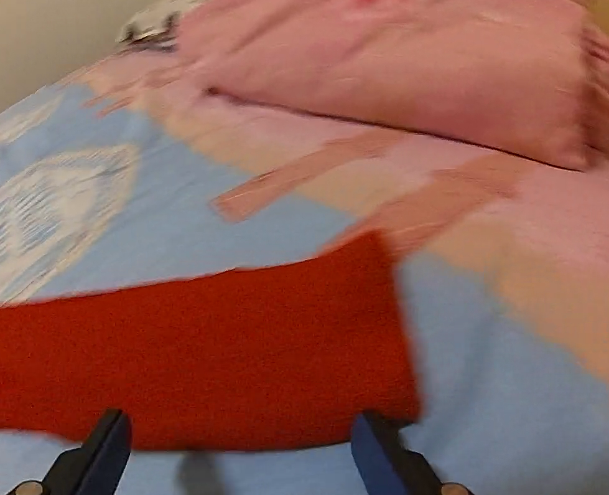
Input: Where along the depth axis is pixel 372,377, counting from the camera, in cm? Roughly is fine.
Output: 14
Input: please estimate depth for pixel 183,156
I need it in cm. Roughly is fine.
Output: 38
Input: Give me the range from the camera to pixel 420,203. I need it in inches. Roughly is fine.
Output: 10
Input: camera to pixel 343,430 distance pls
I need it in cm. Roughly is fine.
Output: 13
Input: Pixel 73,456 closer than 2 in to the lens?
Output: no
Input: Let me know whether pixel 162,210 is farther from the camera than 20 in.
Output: no
